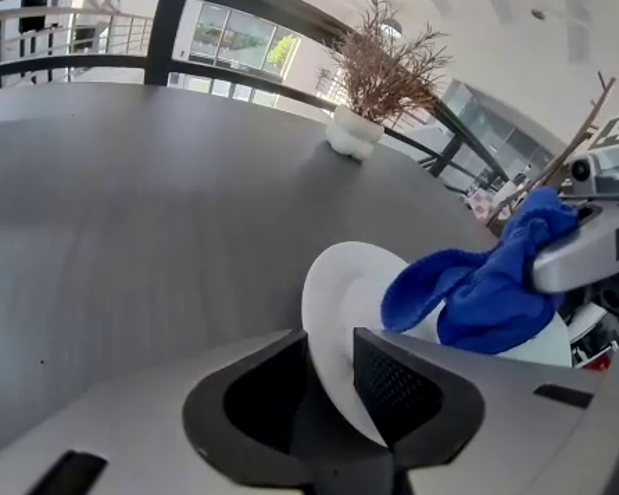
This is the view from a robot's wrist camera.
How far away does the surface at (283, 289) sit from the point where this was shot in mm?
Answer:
About 143 mm
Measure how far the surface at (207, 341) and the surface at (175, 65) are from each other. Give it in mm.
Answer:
About 590 mm
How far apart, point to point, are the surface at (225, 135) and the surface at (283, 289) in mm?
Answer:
About 241 mm
